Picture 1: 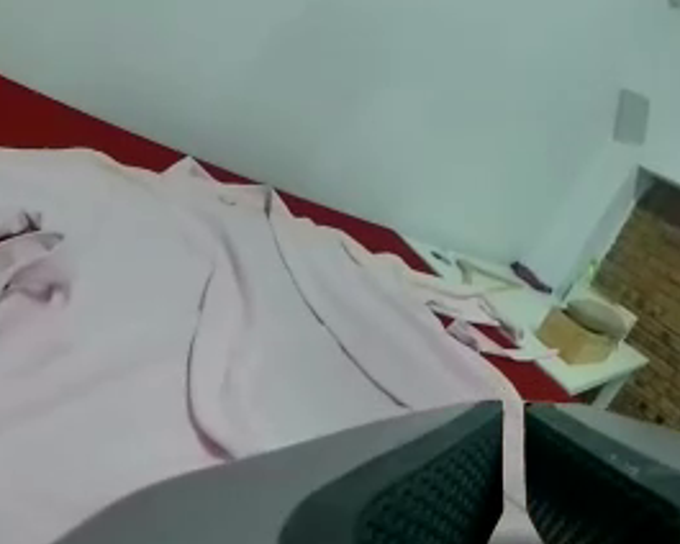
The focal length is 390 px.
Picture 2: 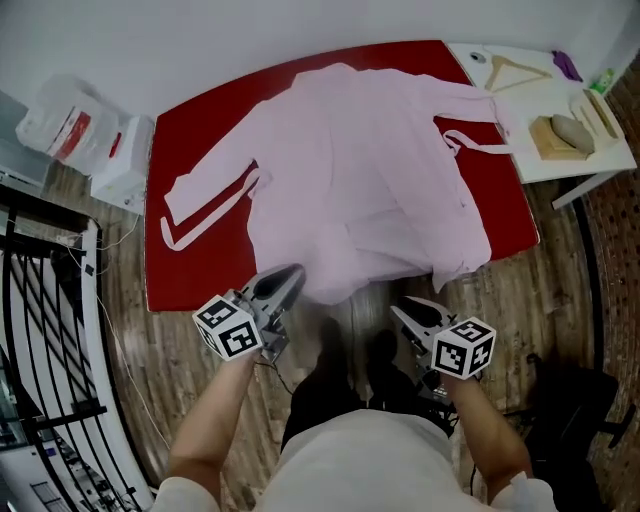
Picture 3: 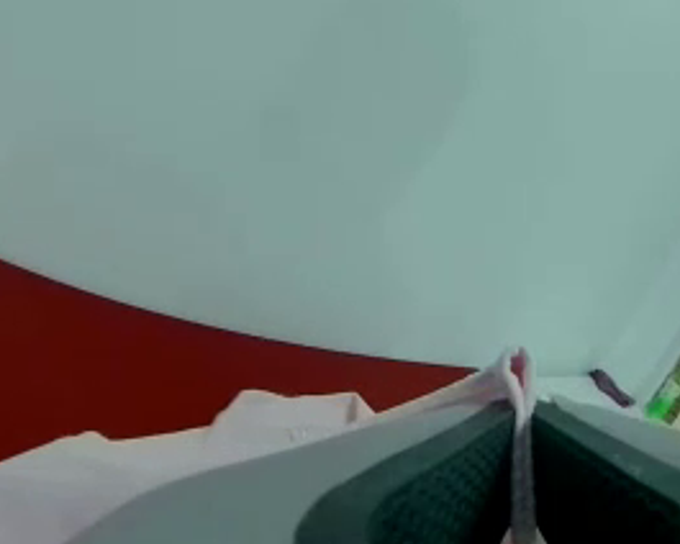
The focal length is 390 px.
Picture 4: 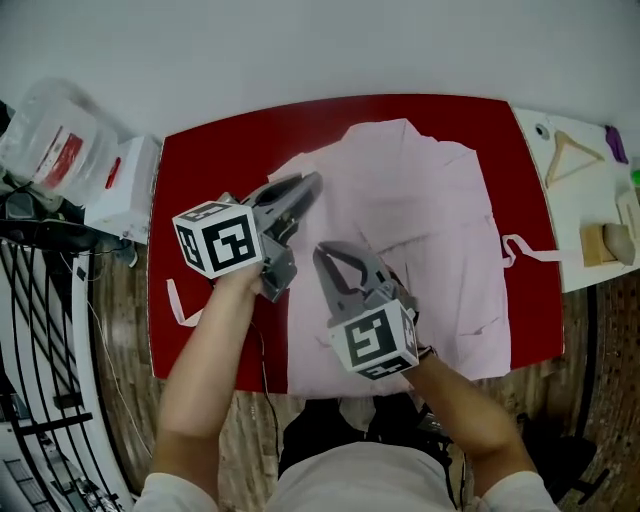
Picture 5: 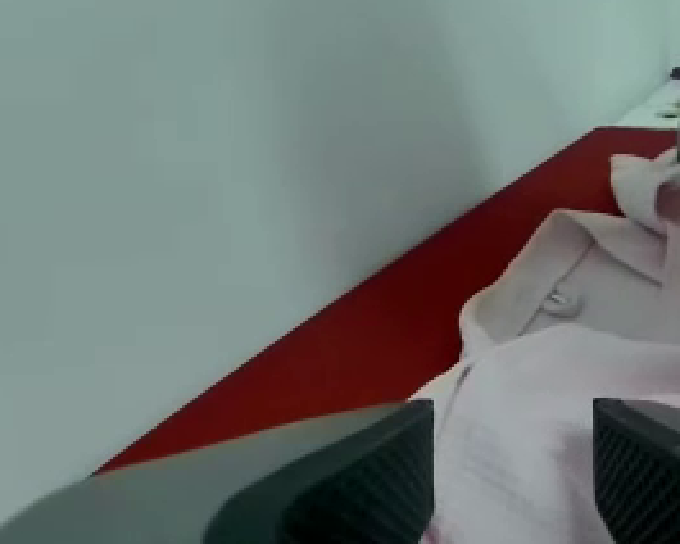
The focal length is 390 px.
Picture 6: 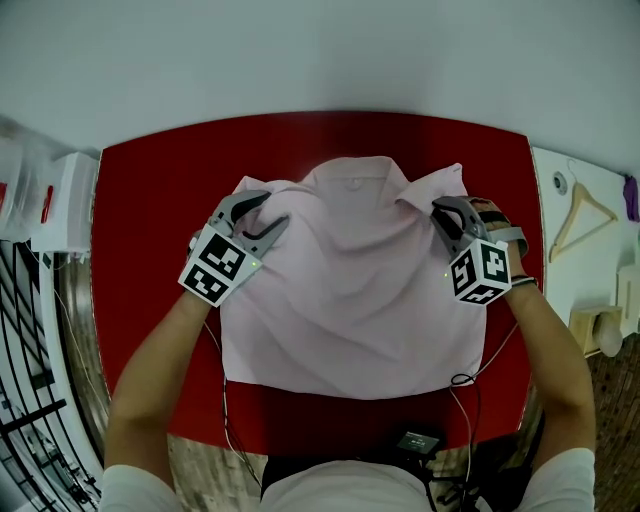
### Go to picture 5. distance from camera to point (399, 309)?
29.5 centimeters

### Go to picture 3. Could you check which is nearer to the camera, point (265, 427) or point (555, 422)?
point (555, 422)

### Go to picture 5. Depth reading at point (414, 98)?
34.1 centimeters

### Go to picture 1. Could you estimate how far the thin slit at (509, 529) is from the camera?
28.4 centimeters

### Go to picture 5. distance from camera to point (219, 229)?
28.5 centimeters

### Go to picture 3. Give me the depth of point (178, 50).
36.1 centimeters

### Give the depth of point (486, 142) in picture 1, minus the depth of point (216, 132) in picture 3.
60.2 centimeters

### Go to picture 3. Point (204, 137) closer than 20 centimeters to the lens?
no

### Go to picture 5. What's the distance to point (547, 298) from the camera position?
22.9 centimeters

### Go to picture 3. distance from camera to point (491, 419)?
9.7 centimeters

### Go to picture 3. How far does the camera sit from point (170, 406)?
40.4 centimeters

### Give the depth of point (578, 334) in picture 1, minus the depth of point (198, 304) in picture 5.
41.2 centimeters

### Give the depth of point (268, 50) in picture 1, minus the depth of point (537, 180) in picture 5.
29.2 centimeters

